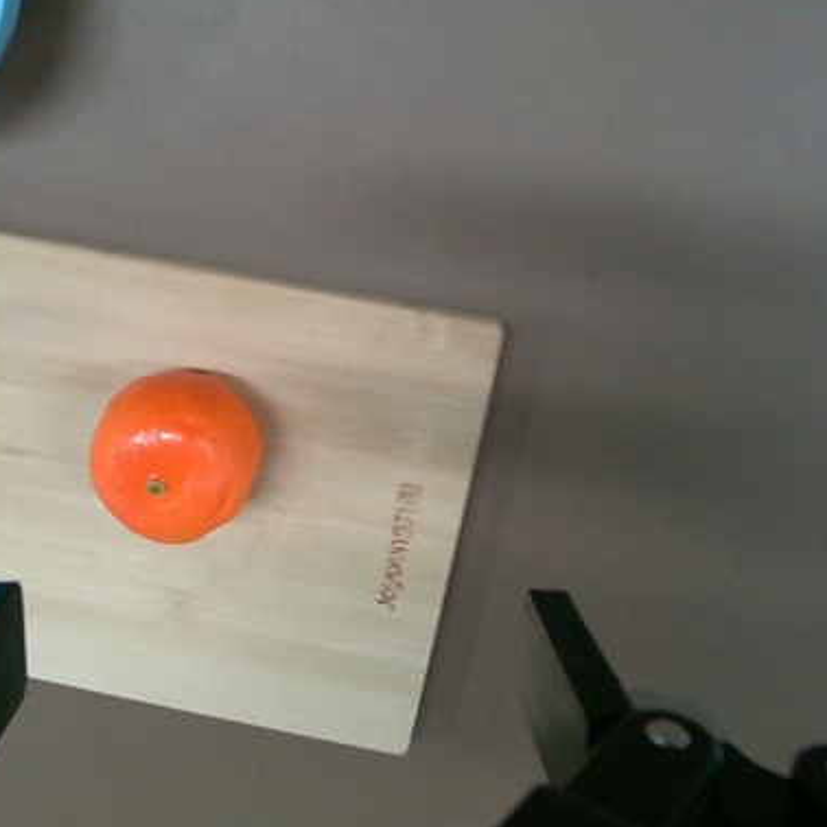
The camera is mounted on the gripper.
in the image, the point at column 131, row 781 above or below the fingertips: below
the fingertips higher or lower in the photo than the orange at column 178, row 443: lower
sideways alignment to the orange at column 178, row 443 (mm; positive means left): +53
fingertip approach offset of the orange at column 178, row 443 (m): 0.189
